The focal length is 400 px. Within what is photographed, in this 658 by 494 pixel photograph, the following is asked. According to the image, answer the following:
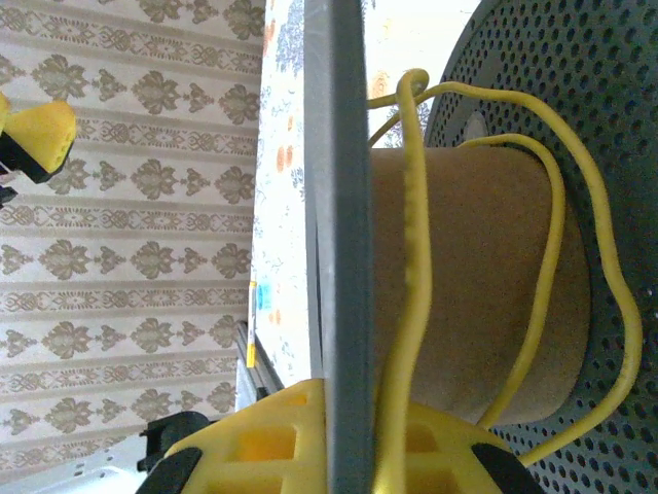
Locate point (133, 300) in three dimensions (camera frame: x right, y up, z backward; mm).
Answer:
(-353, -94, -709)

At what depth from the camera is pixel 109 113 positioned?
637mm

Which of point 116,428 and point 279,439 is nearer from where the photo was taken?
point 279,439

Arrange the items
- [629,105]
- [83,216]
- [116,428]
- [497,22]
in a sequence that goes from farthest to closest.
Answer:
[116,428], [83,216], [497,22], [629,105]

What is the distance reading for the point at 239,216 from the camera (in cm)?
74.8

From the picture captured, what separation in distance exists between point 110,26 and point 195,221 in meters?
0.330

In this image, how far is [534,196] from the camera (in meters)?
0.134

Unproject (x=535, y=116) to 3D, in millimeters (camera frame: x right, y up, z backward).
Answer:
(79, 50, -154)

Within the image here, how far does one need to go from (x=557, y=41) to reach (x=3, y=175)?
1.405 feet

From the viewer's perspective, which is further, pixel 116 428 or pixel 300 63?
pixel 116 428

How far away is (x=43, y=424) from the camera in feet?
2.278

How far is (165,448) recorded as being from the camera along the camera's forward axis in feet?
1.426

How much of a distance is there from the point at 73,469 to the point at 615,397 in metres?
0.507

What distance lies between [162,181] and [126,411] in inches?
17.04

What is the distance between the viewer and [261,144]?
61.7 centimetres

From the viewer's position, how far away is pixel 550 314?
12.7cm

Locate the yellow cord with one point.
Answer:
(414, 256)

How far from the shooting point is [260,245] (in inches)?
24.28
